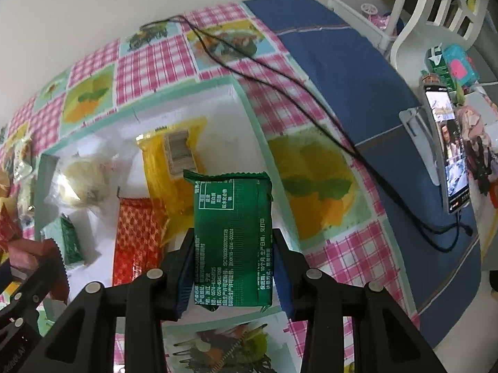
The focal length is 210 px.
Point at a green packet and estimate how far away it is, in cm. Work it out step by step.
Position in the image: (232, 205)
Opposite edges: (195, 239), (271, 239)
Apparent span = 271 − 195 = 76 px
Actual span ≈ 3.8 cm
Depth = focal length × actual span ÷ apparent span = 210 × 3.8 ÷ 76 = 10.5 cm
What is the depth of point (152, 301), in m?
0.061
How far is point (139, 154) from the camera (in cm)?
22.5
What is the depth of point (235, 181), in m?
0.114
